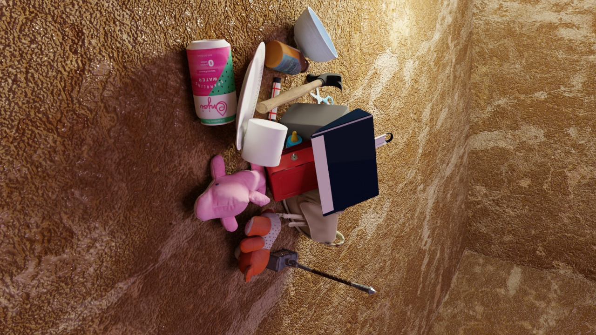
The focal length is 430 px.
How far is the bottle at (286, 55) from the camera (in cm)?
110.3
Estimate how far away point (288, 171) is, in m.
1.078
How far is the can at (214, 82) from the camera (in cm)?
88.6
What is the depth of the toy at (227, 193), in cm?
99.0
